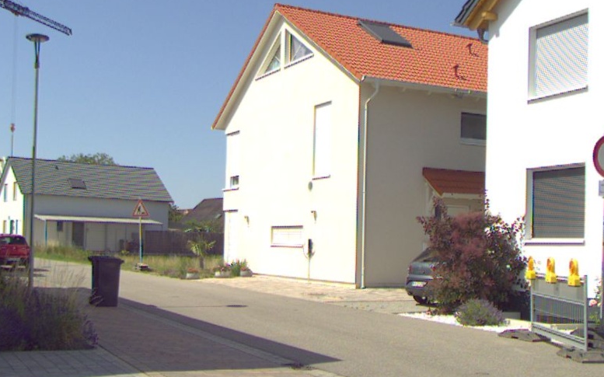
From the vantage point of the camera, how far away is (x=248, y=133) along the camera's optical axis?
28404 mm

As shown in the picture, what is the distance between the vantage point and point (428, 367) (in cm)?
891

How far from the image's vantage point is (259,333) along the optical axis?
38.9 ft

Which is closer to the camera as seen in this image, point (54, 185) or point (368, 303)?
point (368, 303)

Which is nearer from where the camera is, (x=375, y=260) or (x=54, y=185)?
(x=375, y=260)

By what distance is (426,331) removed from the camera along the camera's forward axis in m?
12.2

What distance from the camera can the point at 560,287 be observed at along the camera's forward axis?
1108cm

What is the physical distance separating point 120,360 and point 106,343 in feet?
3.82

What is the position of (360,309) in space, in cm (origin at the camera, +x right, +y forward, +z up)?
(114, 1548, -235)

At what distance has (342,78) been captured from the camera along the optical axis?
22886 millimetres

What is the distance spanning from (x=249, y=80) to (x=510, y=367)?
68.3 feet

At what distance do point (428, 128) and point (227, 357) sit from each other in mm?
15485

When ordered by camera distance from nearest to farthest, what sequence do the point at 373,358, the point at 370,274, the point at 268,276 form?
the point at 373,358 → the point at 370,274 → the point at 268,276

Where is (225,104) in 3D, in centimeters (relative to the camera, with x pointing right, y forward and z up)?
(-309, 3032, 320)

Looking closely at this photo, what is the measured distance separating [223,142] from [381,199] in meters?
9.73

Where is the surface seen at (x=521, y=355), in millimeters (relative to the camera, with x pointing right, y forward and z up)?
(2842, 10172, -2097)

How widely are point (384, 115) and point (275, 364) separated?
14.5 m

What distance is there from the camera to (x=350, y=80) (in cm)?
2245

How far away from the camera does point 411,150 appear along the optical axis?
23263 millimetres

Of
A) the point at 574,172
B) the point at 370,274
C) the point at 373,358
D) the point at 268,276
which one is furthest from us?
the point at 268,276

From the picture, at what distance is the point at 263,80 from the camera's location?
89.9 ft

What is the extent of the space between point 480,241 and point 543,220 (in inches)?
51.2

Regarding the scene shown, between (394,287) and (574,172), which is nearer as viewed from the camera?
(574,172)
